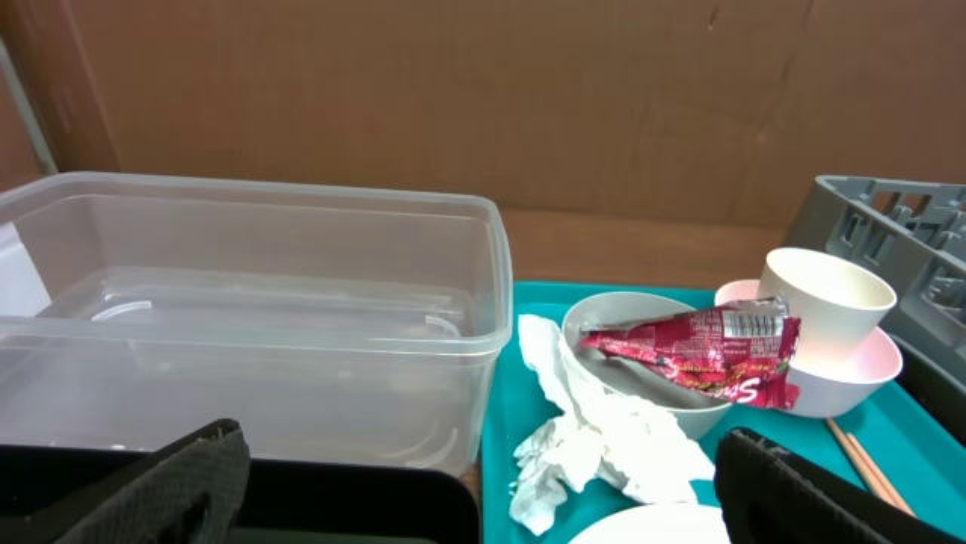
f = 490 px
<question>Depth of the bowl located at (x=619, y=307) from the viewer (millimetres)? Use a full sentence.</question>
<answer>The bowl located at (x=619, y=307) has a depth from the camera of 362mm.</answer>
<question>How much space is there between your fingertips and the teal tray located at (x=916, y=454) (millimetres)? Use a full sentence.</question>
<answer>Measured at the fingertips, my distance to the teal tray is 367mm.</answer>
<question>How far does the hand have to reach forward to get level with the white tissue located at (x=615, y=438) (millimetres)? Use a full sentence.</question>
<answer>Only counting the approach direction, the white tissue located at (x=615, y=438) is forward of the fingertip plane by 125mm.</answer>
<question>Which way, and how far, should the hand shift sideways to be centered on the bowl located at (x=619, y=307) (millimetres)? Use a full sentence.</question>
<answer>The arm's lateral step to align the jaws with the bowl located at (x=619, y=307) is 100mm right.</answer>
